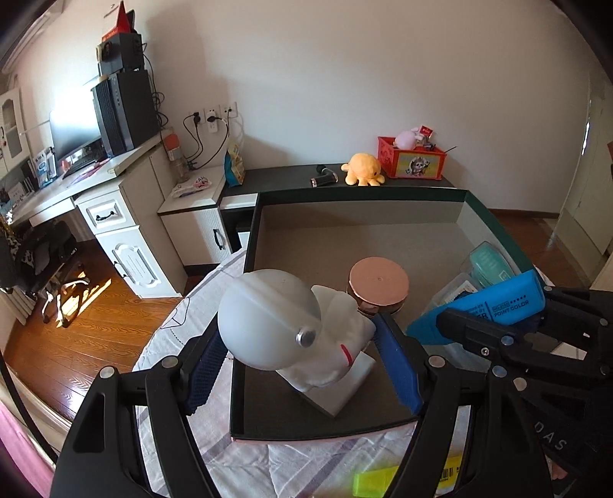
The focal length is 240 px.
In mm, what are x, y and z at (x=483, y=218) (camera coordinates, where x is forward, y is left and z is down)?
(232, -233, -42)

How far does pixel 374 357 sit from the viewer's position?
6.62 inches

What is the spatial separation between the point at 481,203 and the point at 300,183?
0.885 m

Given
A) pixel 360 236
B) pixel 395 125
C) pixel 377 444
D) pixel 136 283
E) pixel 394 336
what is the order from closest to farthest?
1. pixel 394 336
2. pixel 377 444
3. pixel 360 236
4. pixel 136 283
5. pixel 395 125

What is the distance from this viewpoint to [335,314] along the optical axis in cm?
10.0

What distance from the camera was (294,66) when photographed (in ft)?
2.855

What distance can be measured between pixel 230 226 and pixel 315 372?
1.018 m

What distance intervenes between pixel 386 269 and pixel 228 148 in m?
1.021

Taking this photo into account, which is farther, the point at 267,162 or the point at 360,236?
the point at 267,162

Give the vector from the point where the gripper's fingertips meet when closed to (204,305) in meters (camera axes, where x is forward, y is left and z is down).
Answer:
(0.084, 0.095, 0.018)

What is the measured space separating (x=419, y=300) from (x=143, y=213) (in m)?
1.000

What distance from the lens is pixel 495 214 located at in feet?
5.055

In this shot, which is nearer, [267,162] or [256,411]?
[256,411]

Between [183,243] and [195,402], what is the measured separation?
1.130 meters

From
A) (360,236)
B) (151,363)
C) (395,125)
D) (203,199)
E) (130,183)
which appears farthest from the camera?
(395,125)

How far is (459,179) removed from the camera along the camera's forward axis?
132.5 centimetres

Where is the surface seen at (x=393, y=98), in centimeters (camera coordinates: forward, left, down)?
(98.9, -49.1, -81.3)

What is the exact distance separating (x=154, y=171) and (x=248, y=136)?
0.507 meters

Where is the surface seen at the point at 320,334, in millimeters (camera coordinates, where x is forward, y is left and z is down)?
(92, -8, 33)

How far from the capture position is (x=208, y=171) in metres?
1.112

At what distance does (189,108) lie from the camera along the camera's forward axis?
95.0 cm

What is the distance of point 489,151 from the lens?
1160 millimetres

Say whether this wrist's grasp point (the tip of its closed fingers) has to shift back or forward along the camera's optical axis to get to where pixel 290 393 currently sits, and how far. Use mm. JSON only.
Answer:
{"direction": "forward", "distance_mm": 21}

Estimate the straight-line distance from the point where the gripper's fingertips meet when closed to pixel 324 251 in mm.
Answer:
137

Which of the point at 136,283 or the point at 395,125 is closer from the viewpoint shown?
the point at 136,283

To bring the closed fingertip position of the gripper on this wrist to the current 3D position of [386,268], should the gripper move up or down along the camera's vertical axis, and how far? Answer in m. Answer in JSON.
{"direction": "up", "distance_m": 0.023}

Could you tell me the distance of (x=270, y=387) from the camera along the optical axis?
6.09 inches
